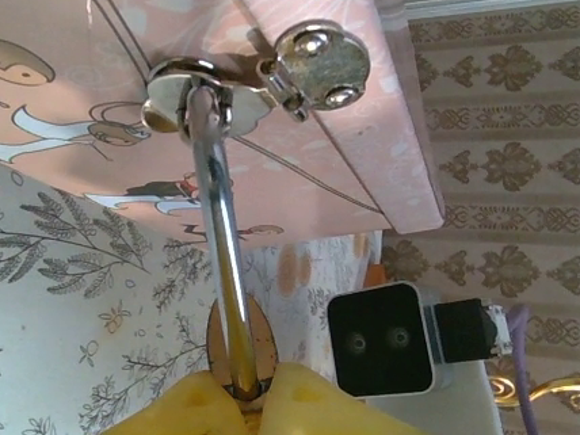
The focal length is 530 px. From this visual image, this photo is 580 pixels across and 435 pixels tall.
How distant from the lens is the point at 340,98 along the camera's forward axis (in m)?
0.089

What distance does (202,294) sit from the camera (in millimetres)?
269

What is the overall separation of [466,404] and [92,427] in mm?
140

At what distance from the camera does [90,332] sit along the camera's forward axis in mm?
191

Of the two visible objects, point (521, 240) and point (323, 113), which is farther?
point (521, 240)

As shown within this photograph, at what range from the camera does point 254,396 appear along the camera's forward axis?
82mm

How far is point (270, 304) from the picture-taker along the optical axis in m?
0.355

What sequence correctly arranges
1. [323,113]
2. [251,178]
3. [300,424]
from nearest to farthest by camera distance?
1. [300,424]
2. [323,113]
3. [251,178]

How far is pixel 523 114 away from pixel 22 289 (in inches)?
28.40

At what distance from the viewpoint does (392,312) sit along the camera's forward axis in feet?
0.691

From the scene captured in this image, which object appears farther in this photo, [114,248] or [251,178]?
[114,248]

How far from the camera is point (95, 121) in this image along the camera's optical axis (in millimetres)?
109

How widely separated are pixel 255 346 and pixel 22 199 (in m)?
0.106

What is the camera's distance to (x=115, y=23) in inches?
3.03

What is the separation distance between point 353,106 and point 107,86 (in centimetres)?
4.5

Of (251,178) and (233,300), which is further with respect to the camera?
(251,178)

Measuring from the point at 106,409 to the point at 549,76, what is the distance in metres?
0.731

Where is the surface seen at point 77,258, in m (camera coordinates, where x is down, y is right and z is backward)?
(0.015, -0.076, -0.183)

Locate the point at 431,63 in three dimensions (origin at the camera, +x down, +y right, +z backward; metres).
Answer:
(-0.229, 0.208, -0.795)

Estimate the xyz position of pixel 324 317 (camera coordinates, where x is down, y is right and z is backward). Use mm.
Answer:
(89, 30, -476)

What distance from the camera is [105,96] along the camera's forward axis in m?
0.099

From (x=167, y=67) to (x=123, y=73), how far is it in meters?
0.011

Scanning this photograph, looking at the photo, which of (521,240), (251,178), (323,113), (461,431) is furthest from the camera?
(521,240)
